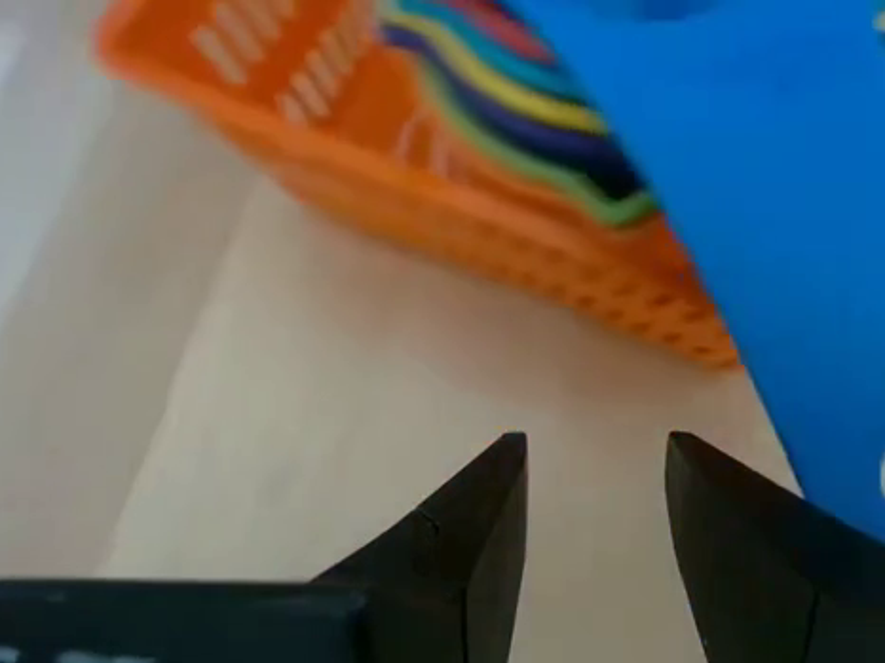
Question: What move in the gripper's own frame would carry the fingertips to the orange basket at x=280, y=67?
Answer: 7.1 centimeters to the left, 6.8 centimeters up and 6.0 centimeters forward

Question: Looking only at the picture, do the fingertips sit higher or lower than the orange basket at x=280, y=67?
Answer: lower

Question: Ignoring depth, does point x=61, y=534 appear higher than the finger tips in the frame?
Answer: no

